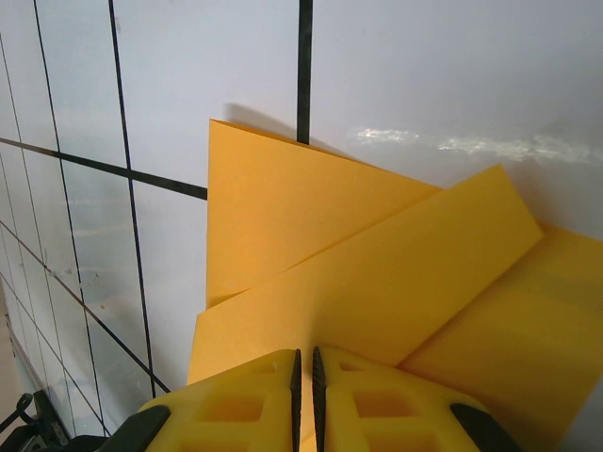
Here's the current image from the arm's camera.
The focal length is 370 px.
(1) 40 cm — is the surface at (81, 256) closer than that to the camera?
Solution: yes
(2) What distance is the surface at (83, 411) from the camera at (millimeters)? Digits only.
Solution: 324
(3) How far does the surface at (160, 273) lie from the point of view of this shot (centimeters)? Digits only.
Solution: 15.4
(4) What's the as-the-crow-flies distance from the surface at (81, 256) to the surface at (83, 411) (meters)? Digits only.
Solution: 0.179
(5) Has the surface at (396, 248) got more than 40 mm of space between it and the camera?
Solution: yes
